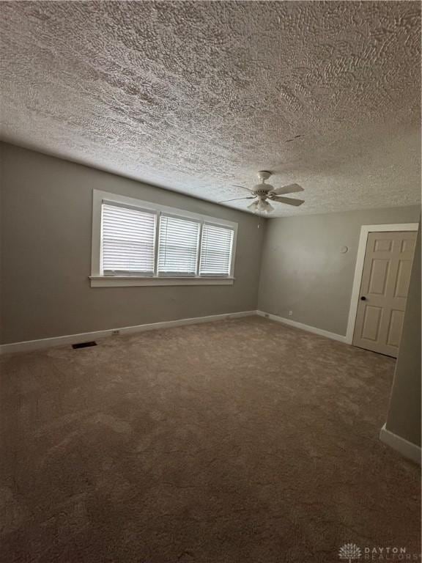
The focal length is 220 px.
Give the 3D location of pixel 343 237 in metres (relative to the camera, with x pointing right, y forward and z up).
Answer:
(2.57, 4.33, 0.85)

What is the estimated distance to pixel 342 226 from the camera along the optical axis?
4.34m

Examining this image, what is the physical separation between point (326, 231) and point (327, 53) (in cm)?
384

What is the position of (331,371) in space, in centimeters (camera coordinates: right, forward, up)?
(164, 303, -122)

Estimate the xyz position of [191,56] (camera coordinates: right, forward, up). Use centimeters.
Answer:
(-11, 125, 126)

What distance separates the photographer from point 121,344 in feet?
11.0

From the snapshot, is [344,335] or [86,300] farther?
[344,335]

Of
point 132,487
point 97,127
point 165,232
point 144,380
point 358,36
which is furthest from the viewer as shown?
point 165,232

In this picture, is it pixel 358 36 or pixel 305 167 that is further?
pixel 305 167

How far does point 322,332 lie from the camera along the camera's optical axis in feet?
15.0

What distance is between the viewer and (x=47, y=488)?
51.1 inches

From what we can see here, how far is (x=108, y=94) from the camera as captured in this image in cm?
163

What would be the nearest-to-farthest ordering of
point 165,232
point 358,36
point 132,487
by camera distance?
point 358,36 < point 132,487 < point 165,232

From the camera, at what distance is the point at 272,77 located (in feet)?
4.44

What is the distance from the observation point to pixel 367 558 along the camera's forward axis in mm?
1083

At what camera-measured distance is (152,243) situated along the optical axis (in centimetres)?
386

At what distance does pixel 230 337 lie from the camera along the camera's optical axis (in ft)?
13.3

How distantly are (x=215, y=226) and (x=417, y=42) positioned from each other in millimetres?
3761

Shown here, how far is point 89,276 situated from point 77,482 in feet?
8.38

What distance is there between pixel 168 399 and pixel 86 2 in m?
2.70

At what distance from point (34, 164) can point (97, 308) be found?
79.7 inches

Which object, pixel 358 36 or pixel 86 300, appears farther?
pixel 86 300

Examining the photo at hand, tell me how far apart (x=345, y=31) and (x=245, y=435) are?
2560 mm
